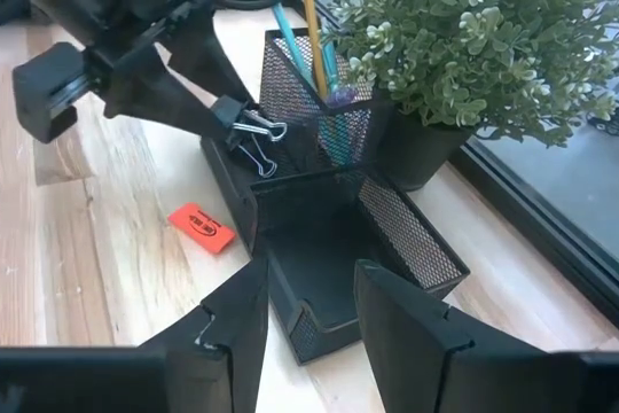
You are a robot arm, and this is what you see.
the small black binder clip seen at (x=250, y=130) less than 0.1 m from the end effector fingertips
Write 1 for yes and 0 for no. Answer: 0
